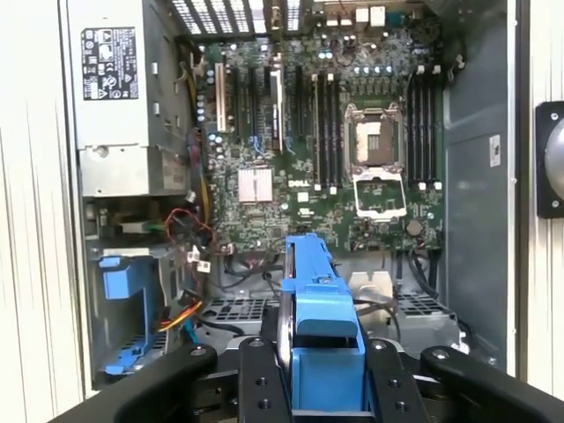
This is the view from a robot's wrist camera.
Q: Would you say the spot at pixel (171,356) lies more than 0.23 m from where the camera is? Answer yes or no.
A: no
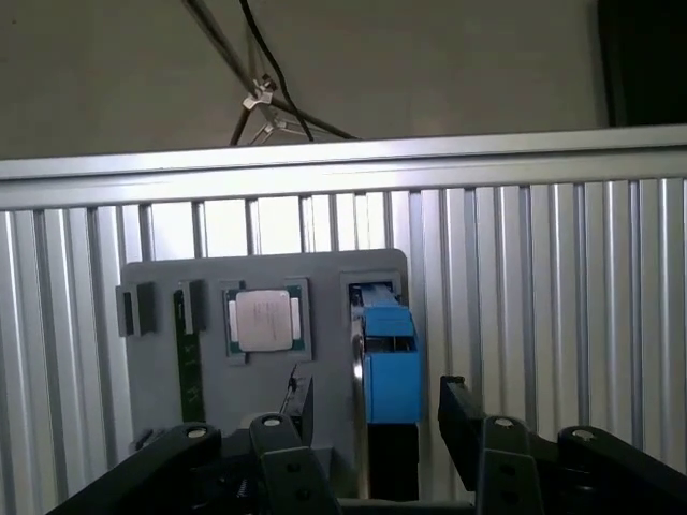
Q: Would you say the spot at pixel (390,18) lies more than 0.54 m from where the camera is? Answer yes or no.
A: yes
